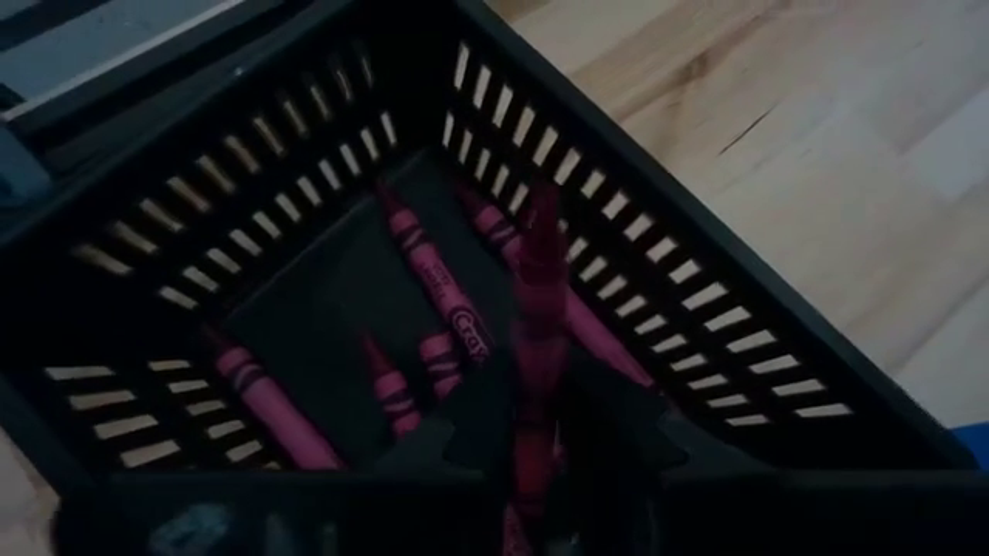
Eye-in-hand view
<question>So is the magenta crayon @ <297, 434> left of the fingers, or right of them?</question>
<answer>left</answer>
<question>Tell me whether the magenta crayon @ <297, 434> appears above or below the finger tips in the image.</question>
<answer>below</answer>
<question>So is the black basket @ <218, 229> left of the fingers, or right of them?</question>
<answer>left</answer>
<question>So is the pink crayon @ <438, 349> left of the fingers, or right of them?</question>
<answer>left</answer>
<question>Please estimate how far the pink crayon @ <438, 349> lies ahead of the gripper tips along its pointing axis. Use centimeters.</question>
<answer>2.2</answer>
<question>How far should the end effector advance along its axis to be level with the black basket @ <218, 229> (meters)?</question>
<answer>0.018</answer>
